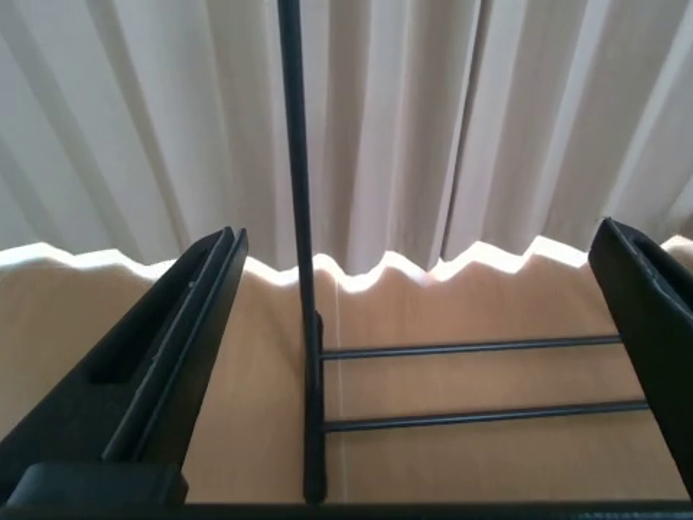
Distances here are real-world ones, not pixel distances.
- The spot at [384, 171] to the spot at [74, 119], how far?
- Approximately 0.640 meters
- The spot at [568, 35] to the spot at [347, 374], how far?
- Approximately 0.811 meters
- The spot at [614, 480] to the spot at [217, 415], how far?
- Approximately 0.769 meters
- Compute the depth of the spot at [384, 171] in camera coordinates.
- Approximately 1.053 meters
- Say the depth of the spot at [614, 480].
- Approximately 0.823 meters
